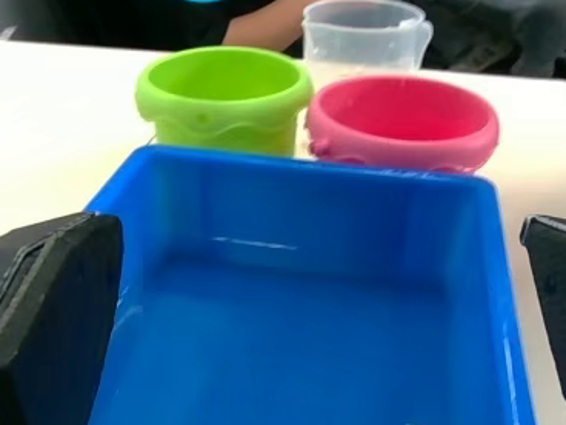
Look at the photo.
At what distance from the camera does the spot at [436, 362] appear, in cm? 28.8
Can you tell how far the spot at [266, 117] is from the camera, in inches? 14.4
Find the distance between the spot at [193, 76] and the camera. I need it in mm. 443
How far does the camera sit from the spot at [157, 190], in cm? 33.9
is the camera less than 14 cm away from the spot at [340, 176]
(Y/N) N
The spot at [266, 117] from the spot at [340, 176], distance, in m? 0.072
